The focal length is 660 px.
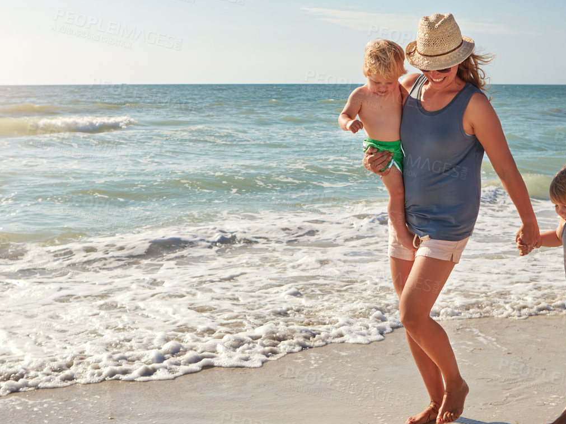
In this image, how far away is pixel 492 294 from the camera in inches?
216

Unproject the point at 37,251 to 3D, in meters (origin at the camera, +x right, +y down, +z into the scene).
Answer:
(-2.84, 0.46, 7.94)

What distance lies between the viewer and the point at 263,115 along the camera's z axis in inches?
1138

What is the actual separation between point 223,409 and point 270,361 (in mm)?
747

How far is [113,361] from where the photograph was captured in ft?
14.2

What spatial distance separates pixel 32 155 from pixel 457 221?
1477 cm

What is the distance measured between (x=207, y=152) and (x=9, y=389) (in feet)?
43.1

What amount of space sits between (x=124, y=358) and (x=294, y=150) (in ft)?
43.7

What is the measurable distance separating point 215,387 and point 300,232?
15.5 ft

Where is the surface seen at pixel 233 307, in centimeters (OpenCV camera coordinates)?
(-40, 79, 542)

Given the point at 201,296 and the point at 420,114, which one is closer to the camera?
the point at 420,114

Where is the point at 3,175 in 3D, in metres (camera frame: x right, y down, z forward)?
(-5.30, -0.70, 13.01)

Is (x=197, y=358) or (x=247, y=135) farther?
(x=247, y=135)

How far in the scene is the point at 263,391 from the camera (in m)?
3.81

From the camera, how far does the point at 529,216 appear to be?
2.91m

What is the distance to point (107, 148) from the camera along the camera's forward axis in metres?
17.7

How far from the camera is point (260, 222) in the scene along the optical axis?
9245mm

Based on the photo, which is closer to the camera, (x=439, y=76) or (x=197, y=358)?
(x=439, y=76)

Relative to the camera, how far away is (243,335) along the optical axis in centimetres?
469

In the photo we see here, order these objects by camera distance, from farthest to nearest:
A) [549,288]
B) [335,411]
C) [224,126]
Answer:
[224,126]
[549,288]
[335,411]

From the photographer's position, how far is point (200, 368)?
4189 mm

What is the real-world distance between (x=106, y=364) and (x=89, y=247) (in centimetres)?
391

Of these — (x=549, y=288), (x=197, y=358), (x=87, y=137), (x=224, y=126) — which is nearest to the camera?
(x=197, y=358)
